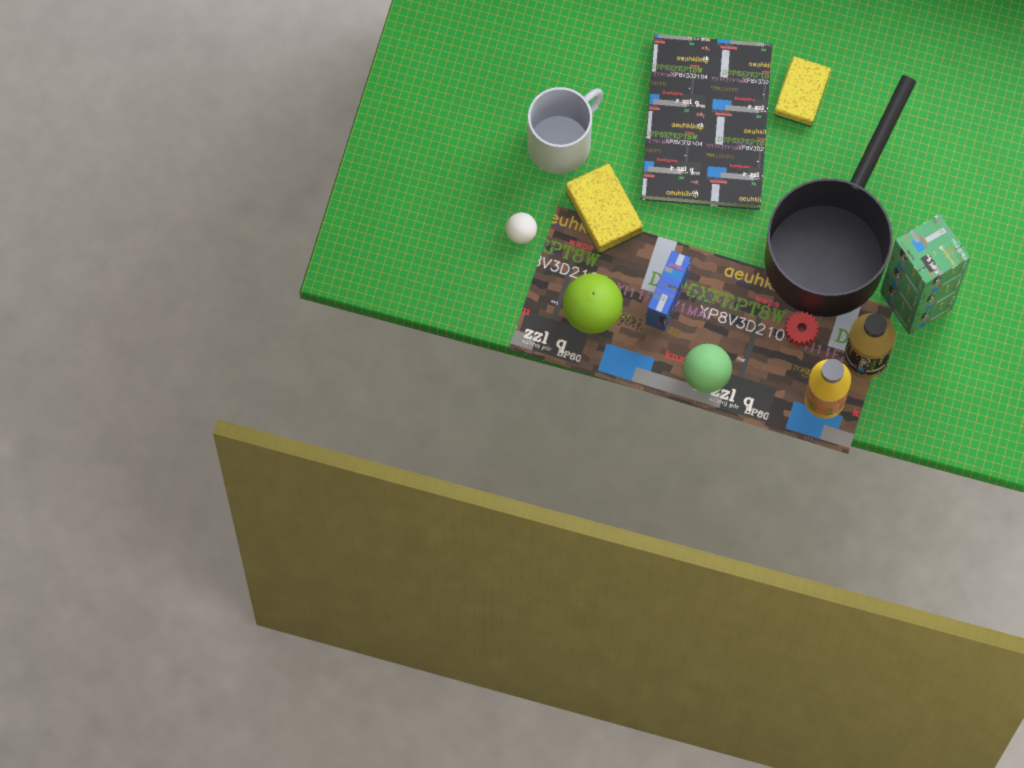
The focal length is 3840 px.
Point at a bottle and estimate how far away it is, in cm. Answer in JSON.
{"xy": [869, 345], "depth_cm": 513.6}
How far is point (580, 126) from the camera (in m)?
5.349
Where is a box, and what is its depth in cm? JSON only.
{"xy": [668, 291], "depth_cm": 520.2}
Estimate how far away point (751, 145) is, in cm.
532.4
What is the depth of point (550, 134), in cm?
534.5
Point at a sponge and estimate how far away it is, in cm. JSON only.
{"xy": [802, 91], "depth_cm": 534.5}
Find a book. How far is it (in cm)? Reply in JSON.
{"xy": [706, 122], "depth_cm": 533.5}
